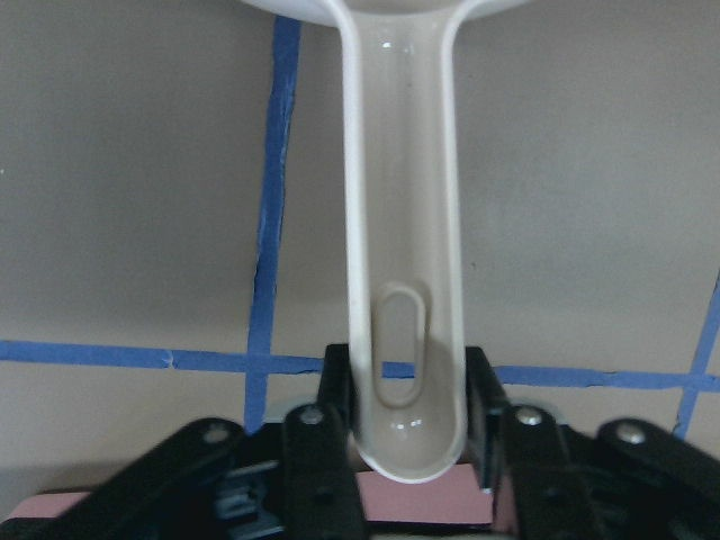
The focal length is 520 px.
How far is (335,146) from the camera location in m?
0.223

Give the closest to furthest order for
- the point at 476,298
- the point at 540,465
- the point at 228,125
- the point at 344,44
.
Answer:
the point at 540,465
the point at 344,44
the point at 228,125
the point at 476,298

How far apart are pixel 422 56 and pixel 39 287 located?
0.176 m

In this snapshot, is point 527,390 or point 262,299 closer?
point 262,299

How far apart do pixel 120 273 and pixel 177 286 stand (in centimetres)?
2.3

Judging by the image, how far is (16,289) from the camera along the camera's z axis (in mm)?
212

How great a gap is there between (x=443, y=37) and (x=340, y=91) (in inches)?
2.89

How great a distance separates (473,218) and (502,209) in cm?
1.4

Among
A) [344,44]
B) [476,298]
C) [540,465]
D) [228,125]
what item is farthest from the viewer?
[476,298]

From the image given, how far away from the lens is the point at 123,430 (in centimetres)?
22.8

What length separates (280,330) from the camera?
0.232 metres

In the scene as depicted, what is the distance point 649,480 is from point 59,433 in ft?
0.744

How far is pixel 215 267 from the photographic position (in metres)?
0.223

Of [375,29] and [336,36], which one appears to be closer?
[375,29]

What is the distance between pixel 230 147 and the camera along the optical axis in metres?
0.216

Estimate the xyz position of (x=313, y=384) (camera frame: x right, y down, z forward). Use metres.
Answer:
(-0.024, 0.053, 0.239)

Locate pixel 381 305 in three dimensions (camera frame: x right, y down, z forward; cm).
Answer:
(0.5, 1.1, 15.6)

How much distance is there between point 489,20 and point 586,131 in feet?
0.217

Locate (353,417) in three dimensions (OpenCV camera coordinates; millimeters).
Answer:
(-3, 41, 143)

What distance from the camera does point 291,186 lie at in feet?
0.732

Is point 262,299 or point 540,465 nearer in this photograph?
point 540,465

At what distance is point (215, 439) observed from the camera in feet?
0.334

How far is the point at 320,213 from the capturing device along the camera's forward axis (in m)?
0.227
